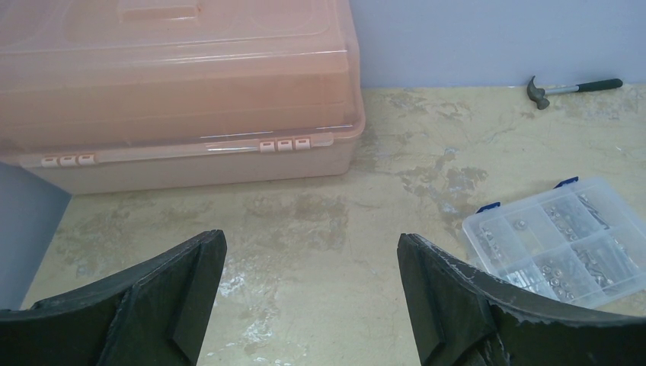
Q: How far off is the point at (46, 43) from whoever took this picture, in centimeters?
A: About 30.6cm from the camera.
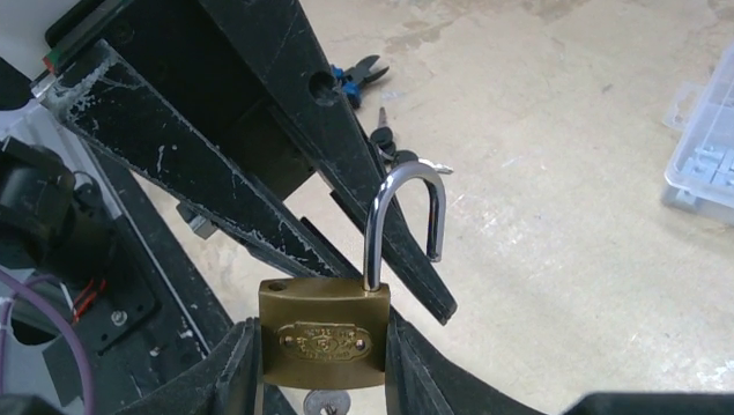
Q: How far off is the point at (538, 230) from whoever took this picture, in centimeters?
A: About 39.3cm from the camera.
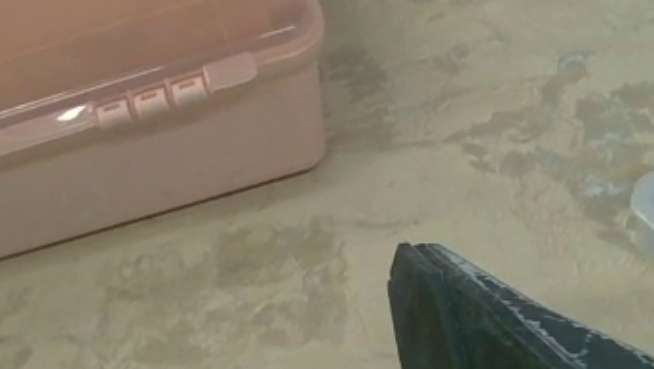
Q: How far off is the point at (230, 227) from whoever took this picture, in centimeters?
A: About 48.1cm from the camera.
